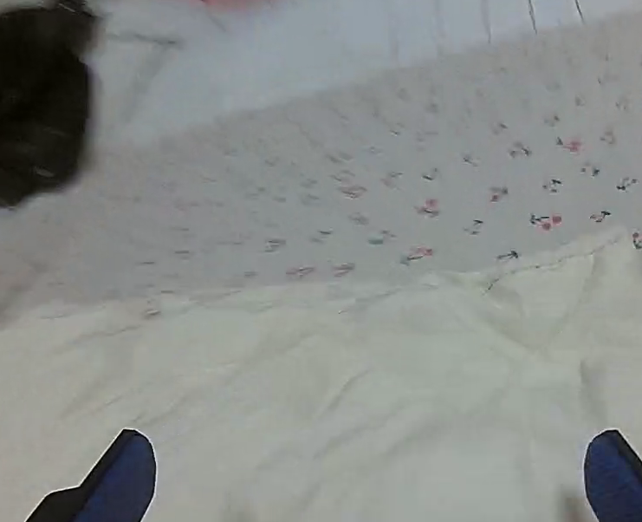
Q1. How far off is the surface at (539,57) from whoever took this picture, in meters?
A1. 0.407 m, roughly.

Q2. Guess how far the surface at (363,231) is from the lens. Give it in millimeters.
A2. 331 mm.

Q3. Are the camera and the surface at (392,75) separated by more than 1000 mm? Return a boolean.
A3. false

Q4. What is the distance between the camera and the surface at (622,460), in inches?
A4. About 3.6 in.

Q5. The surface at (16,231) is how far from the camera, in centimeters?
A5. Estimated at 62.5 cm.

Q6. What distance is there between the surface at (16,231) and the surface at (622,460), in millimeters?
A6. That's roughly 710 mm.

